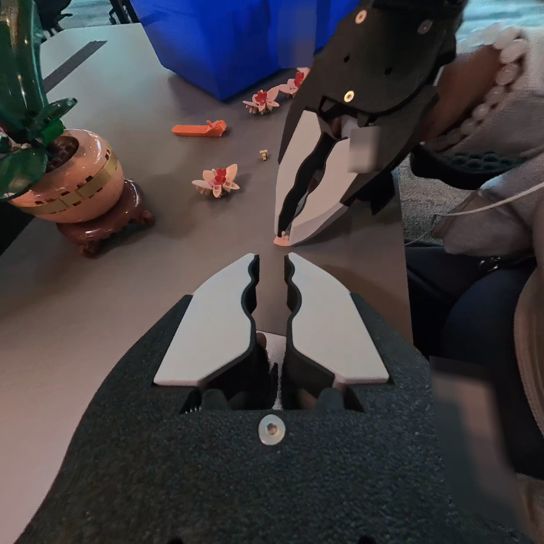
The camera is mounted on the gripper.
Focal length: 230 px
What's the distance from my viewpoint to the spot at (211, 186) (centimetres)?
22.5 centimetres
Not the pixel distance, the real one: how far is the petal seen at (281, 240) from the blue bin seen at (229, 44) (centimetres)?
25.6 centimetres
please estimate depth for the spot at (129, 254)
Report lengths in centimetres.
21.2 centimetres
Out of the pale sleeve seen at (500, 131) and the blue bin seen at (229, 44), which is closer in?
The pale sleeve
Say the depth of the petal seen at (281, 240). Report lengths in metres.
0.199 metres
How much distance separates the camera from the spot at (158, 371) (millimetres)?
66 millimetres
